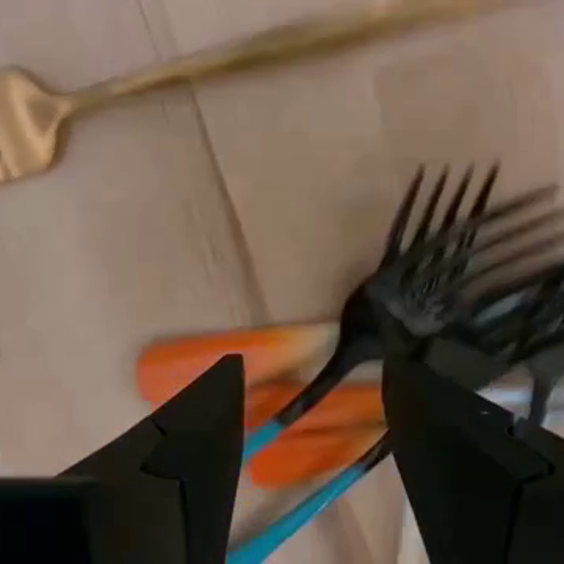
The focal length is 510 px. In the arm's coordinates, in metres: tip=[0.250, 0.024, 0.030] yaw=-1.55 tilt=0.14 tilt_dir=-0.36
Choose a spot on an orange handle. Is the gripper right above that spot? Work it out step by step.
Orange handle: at (279, 350)
Spot straight below the gripper: (302, 315)
Gap right in the picture ≈ -0.007 m
Gap up in the picture ≈ -0.010 m
Picture right, in the arm's axes = (cos(yaw), sin(yaw)) = (cos(-1.55), sin(-1.55)) = (0.021, -1.000)
Picture up, in the arm's axes = (-sin(yaw), cos(yaw)) = (1.000, 0.021)
Move = gap right × picture right + gap up × picture up = -0.007 × (0.021, -1.000) + (-0.010) × (1.000, 0.021) = (-0.010, 0.007) m
Target = tip + move = (0.250, 0.024) + (-0.010, 0.007) = (0.240, 0.031) m
Length of the move = √((-0.010)² + 0.007²) = 0.012 m
Lined up (within 0.02 m)? 0.012 < 0.02, so yes
